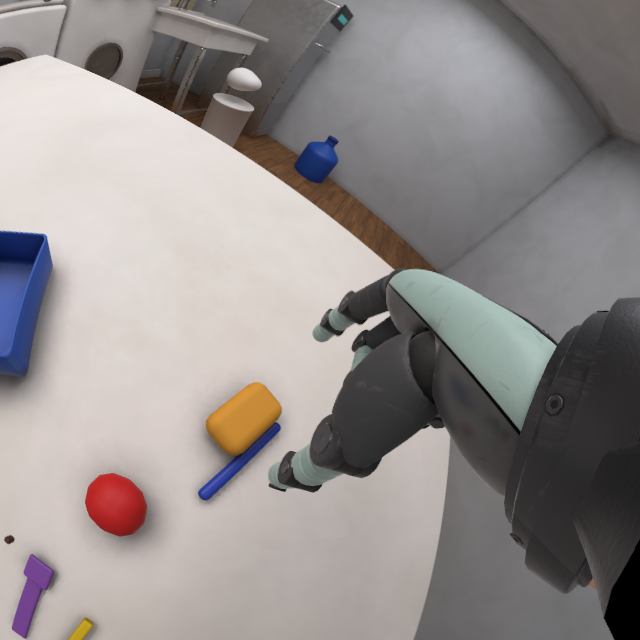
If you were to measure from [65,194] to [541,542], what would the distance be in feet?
1.801

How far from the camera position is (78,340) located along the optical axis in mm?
223

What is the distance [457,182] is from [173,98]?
3.047 metres

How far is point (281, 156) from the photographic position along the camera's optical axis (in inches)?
92.96

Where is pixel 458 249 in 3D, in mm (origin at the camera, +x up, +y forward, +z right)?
(782, 2763, 1537)

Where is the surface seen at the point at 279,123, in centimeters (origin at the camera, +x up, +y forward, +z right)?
(204.8, 238.3, -42.2)

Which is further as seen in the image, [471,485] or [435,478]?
[471,485]

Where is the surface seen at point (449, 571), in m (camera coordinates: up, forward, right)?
(-1.294, 0.903, 0.666)

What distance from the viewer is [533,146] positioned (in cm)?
173.2

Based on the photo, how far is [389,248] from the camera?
2.549 metres

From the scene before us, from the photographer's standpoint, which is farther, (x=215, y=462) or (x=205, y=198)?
(x=205, y=198)

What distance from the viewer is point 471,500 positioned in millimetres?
1139

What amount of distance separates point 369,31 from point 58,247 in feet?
9.553

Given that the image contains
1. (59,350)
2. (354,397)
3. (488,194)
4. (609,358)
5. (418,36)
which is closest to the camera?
(609,358)

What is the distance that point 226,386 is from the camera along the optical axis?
1.007 feet

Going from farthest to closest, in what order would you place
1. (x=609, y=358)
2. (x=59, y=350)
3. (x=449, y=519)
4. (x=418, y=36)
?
(x=418, y=36)
(x=449, y=519)
(x=59, y=350)
(x=609, y=358)

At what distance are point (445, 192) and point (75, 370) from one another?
2.986 m

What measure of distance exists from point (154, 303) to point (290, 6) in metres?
2.743

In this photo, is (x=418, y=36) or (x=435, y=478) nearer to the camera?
(x=435, y=478)

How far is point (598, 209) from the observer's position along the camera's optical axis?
4.086 feet

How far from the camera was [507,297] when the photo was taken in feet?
6.085

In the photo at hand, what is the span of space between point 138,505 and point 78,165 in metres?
0.527

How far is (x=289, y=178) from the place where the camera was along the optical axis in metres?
2.195
